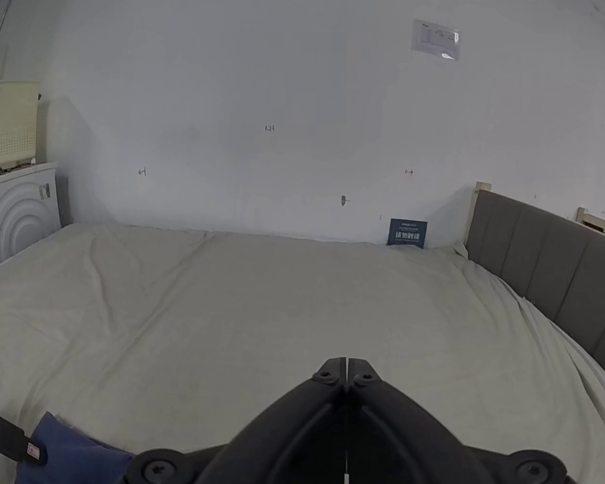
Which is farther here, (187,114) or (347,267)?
(187,114)

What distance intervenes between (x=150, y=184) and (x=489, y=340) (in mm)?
1460

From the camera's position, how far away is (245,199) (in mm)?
1186

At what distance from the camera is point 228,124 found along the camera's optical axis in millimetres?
1088

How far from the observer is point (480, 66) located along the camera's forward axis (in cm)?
88.5

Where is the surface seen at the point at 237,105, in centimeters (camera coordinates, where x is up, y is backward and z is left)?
(57.9, -106.1, 29.7)

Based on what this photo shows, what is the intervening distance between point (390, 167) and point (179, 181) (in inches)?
37.57

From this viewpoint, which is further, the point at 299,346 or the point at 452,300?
the point at 452,300

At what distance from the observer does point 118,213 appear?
1260 millimetres

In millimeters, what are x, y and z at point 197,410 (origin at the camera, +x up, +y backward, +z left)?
(-263, -363, 177)

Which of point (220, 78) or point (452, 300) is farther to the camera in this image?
point (220, 78)

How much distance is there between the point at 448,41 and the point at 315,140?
0.770m

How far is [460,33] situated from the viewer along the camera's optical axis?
84.6 centimetres

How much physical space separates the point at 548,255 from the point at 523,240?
0.443ft

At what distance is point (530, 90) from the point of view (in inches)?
34.37

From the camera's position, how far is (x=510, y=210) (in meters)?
0.747

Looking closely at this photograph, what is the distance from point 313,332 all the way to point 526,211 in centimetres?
75.0

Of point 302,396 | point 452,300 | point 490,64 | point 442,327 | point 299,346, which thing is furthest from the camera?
point 490,64

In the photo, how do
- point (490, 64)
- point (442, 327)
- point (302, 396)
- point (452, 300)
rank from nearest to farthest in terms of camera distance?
point (302, 396) → point (442, 327) → point (452, 300) → point (490, 64)

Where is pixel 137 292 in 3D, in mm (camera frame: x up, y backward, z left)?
(-132, -649, 450)

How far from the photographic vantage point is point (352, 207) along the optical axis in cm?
115.9

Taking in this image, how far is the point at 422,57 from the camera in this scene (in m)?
0.916

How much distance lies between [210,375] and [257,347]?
11.4cm
